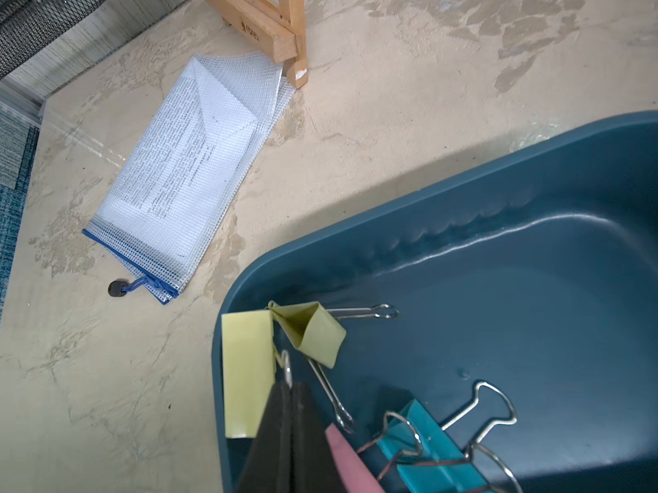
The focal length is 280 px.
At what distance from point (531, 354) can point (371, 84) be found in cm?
21.0

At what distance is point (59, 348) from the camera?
247 millimetres

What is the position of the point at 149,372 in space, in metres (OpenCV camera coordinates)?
(-0.151, 0.099, 0.215)

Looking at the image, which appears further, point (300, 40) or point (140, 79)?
point (140, 79)

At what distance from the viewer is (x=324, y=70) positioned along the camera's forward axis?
0.836ft

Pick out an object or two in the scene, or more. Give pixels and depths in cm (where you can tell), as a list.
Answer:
- storage box (552, 299): 16.8 cm
- yellow clip (246, 375)

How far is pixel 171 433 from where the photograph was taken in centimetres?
19.7

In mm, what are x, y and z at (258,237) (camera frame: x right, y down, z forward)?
(-60, -7, 225)

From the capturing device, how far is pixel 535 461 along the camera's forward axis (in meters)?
0.15

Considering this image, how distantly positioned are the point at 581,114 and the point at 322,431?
0.23 m

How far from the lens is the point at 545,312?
0.17 meters

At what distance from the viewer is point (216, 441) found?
0.19 meters

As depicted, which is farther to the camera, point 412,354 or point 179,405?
point 179,405

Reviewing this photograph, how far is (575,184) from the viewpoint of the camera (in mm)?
149

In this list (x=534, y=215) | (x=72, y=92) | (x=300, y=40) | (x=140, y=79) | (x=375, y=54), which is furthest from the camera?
(x=72, y=92)

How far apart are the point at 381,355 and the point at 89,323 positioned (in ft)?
0.90

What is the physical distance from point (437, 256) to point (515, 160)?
7.1cm

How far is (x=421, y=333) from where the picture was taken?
0.581 feet
